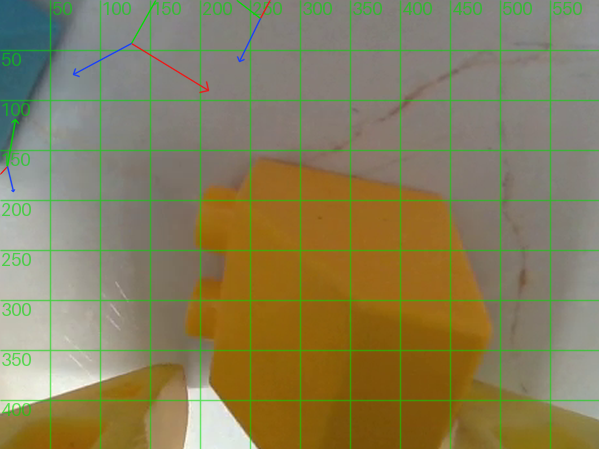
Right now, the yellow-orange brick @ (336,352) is 4.2cm from the gripper tips.
